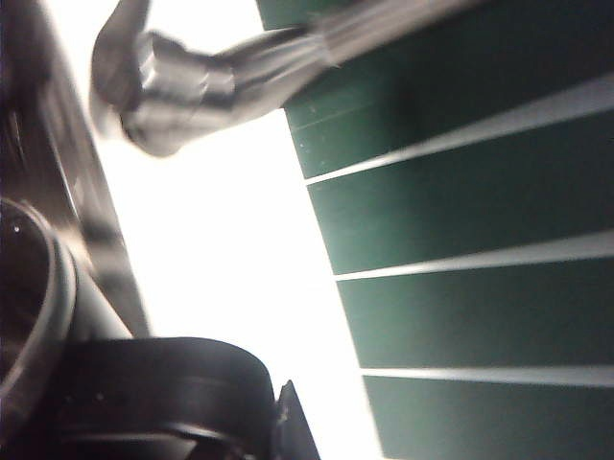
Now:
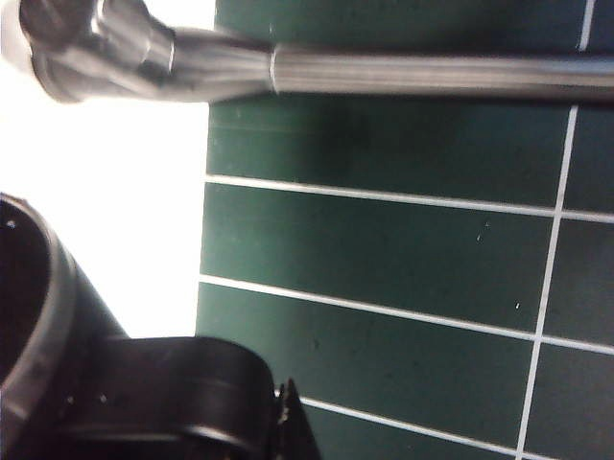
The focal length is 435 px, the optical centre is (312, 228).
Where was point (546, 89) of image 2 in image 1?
out of view
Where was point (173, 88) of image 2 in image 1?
[241, 107]
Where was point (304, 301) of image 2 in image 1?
[439, 273]
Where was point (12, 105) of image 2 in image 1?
[123, 176]
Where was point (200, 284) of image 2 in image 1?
[338, 282]
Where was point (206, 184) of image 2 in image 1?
[308, 187]
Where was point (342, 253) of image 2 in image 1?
[466, 208]
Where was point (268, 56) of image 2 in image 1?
[313, 34]
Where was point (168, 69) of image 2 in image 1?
[230, 91]
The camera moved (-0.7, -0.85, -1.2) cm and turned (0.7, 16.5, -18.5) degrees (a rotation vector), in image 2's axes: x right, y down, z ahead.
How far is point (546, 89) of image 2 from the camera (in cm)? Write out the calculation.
Same point in image 1: out of view, so can't triangulate
Depth by eye ≈ 18.8 cm
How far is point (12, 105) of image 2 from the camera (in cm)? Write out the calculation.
Same point in image 1: (123, 176)
Lens distortion: small
With the camera's turn undone = (123, 176) rotated by (-0.7, -16.5, 18.5) degrees = (-16, 82)
Disparity in x = -16 - 12 = -28 px
Pixels from centre = -16 - 312 = -328 px
Depth = (focal length × move right - pixels from centre × move ahead) / disparity = (435 × (-0.7) - (-328) × (-1.2)) / (-28) = (-304.5 - 393.6) / (-28) = -698.1 / (-28) = 24.9 cm
